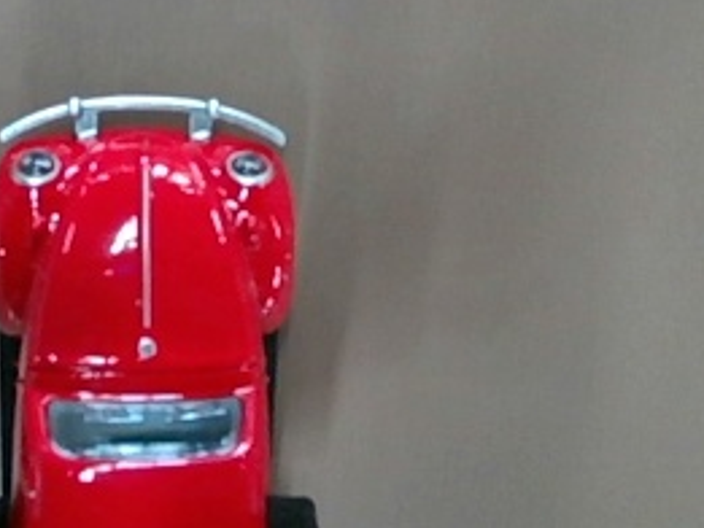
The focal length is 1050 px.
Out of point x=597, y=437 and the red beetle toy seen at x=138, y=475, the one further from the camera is point x=597, y=437.
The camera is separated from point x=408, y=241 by 18 centimeters.
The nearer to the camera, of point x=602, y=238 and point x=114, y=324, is point x=114, y=324.
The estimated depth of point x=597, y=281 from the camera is 18 centimeters.
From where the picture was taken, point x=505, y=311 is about 18 centimeters away.
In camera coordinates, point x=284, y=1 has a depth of 16 centimeters.
